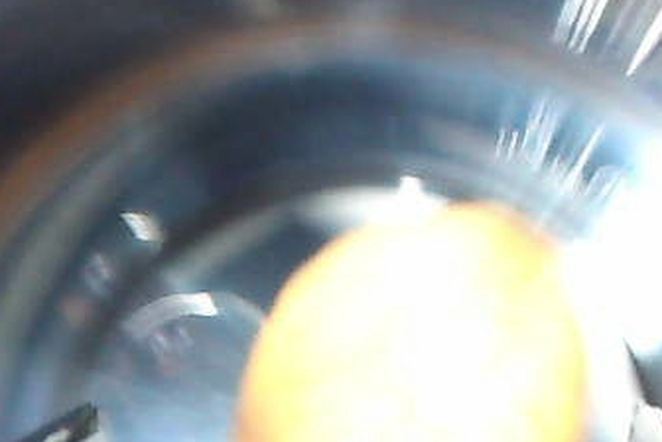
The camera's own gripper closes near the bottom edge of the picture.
<question>Tell me how far the end effector's fingertips are from the orange-brown oval potato.</question>
<answer>My estimate: 0.014 m.</answer>
